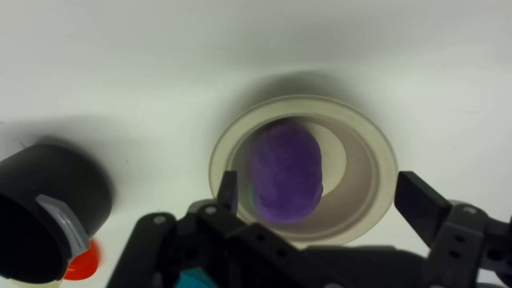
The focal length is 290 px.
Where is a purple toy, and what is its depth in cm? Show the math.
Pixel: (287, 156)
Edges: (284, 123), (288, 222)
Span in the image = sqrt((288 - 284)^2 + (222 - 123)^2) = 99 px
Real span: about 7.7 cm
Depth = focal length * real span / span in the image = 290 * 7.7 / 99 = 22.6 cm
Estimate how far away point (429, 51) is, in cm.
22.2
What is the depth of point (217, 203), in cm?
12.1
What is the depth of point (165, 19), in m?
0.230
